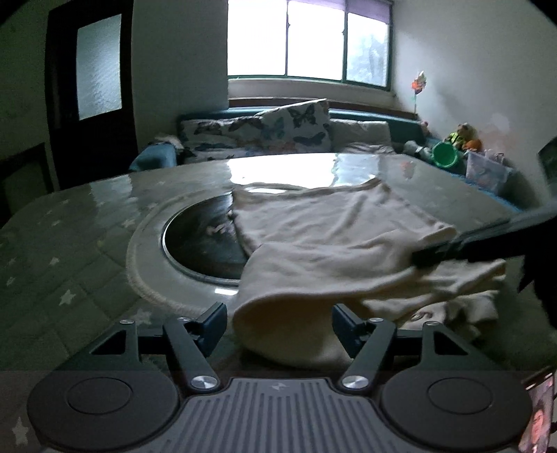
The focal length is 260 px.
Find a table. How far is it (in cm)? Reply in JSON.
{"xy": [70, 251], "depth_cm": 26.8}
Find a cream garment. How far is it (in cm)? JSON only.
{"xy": [331, 223], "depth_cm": 33.0}
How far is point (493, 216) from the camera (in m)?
0.392
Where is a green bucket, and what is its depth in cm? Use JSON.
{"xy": [446, 155], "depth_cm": 178.9}
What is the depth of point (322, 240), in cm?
29.5
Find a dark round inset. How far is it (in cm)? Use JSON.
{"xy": [202, 240], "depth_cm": 30.4}
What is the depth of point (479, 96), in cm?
144.4
